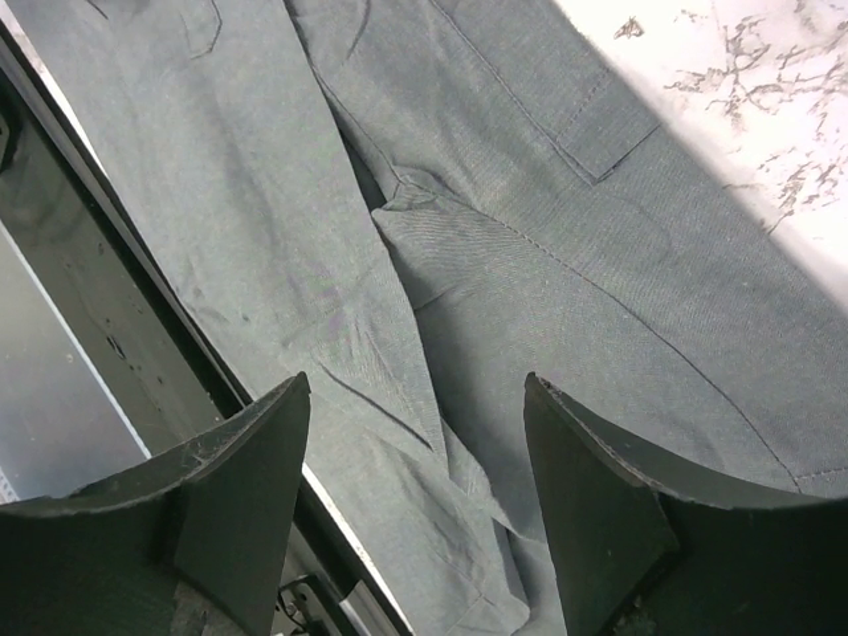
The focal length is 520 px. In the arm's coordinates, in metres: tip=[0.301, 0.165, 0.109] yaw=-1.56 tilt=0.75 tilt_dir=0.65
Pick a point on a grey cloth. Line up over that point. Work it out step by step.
Grey cloth: at (530, 293)
Spot straight below the gripper: (521, 311)
Error right in the picture ≈ 0.003 m
Error up in the picture ≈ 0.008 m
Picture right, in the arm's axes = (cos(yaw), sin(yaw)) = (cos(-1.56), sin(-1.56)) = (0.011, -1.000)
Picture up, in the arm's axes = (-sin(yaw), cos(yaw)) = (1.000, 0.011)
Move = error right × picture right + error up × picture up = 0.003 × (0.011, -1.000) + 0.008 × (1.000, 0.011) = (0.008, -0.003) m
New position = tip + move = (0.301, 0.165) + (0.008, -0.003) = (0.309, 0.162) m
Distance to move = √(0.008² + (-0.003)²) = 0.009 m
Already lined up (within 0.02 m)? 0.009 < 0.02, so yes
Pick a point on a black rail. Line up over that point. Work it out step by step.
Black rail: at (106, 293)
Spot straight below the gripper: (521, 311)
Error right in the picture ≈ -0.341 m
Error up in the picture ≈ -0.031 m, ignoring height (the point only appears above the landing spot because of the viewpoint)
Picture right, in the arm's axes = (cos(yaw), sin(yaw)) = (cos(-1.56), sin(-1.56)) = (0.011, -1.000)
Picture up, in the arm's axes = (-sin(yaw), cos(yaw)) = (1.000, 0.011)
Move = error right × picture right + error up × picture up = -0.341 × (0.011, -1.000) + (-0.031) × (1.000, 0.011) = (-0.035, 0.341) m
New position = tip + move = (0.301, 0.165) + (-0.035, 0.341) = (0.266, 0.506) m
Distance to move = √((-0.035)² + 0.341²) = 0.343 m
Already lined up (within 0.02 m)? 0.343 ≥ 0.02, so no
